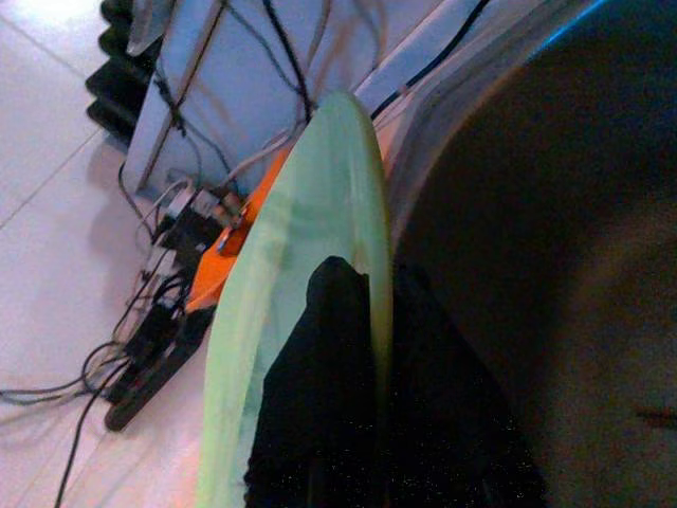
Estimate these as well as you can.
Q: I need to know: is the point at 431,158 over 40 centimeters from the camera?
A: No
